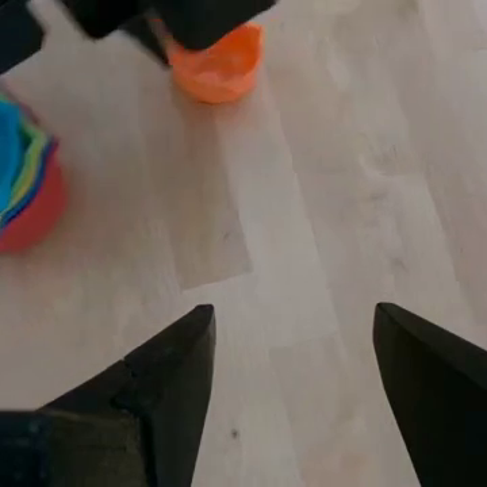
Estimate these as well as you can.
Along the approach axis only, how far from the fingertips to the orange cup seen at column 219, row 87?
19.7 centimeters
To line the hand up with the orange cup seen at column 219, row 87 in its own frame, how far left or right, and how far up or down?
left by 3.0 centimeters, then up by 5.2 centimeters
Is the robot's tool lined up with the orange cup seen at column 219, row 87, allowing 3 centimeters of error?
no
